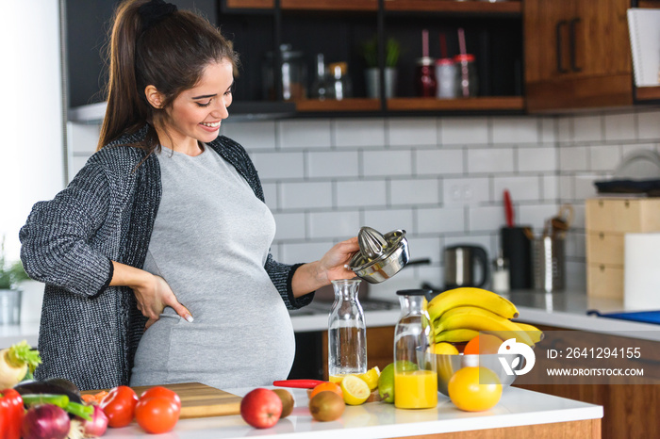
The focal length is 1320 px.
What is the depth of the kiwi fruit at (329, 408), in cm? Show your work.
Opposite edges: (308, 406), (345, 406)
Physical span across the view ≈ 5.5 cm
Apparent span = 345 − 308 = 37 px
Distance from the camera = focal length × physical span / apparent span = 1320 × 5.5 / 37 = 196.2 cm
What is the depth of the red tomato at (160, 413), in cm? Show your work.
Opposite edges: (134, 414), (179, 414)
Physical span across the view ≈ 6.6 cm
Apparent span = 179 − 134 = 45 px
Distance from the camera = focal length × physical span / apparent span = 1320 × 6.6 / 45 = 193.6 cm
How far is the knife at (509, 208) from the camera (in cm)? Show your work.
Opposite edges: (506, 189), (511, 227)
Physical span across the view ≈ 13.2 cm
Apparent span = √((511 − 506)² + (227 − 189)²) = 38 px
Distance from the camera = focal length × physical span / apparent span = 1320 × 13.2 / 38 = 458.5 cm
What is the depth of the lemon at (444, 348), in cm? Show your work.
Opposite edges: (433, 349), (457, 349)
Physical span across the view ≈ 3.9 cm
Apparent span = 457 − 433 = 24 px
Distance from the camera = focal length × physical span / apparent span = 1320 × 3.9 / 24 = 214.5 cm
